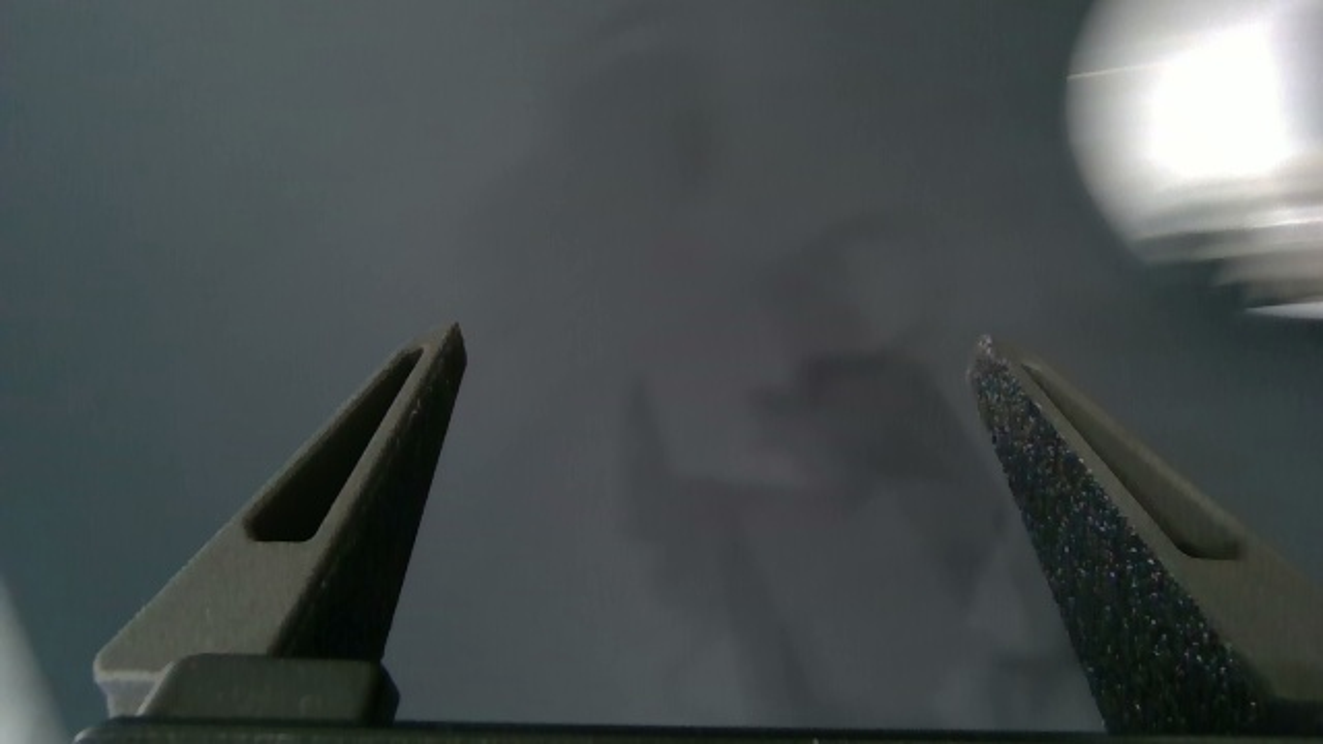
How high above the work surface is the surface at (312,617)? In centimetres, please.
18.1 cm

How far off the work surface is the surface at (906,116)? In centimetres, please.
0.0 cm

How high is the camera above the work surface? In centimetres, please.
24.1 cm

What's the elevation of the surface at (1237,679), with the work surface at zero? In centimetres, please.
16.7 cm

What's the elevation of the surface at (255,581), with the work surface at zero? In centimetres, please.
18.1 cm

